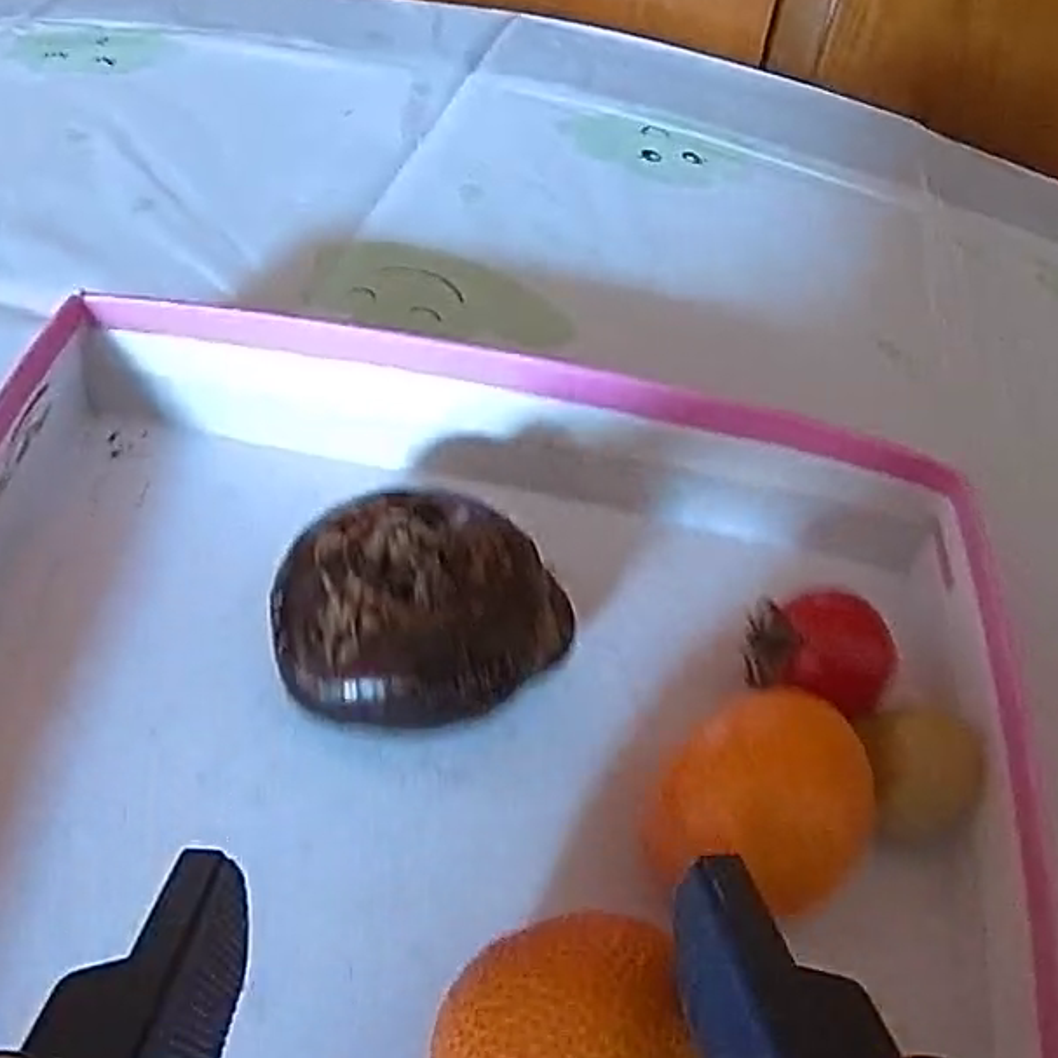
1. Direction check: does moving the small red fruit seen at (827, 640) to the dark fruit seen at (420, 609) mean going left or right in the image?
left
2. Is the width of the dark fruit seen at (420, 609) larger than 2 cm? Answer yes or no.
yes
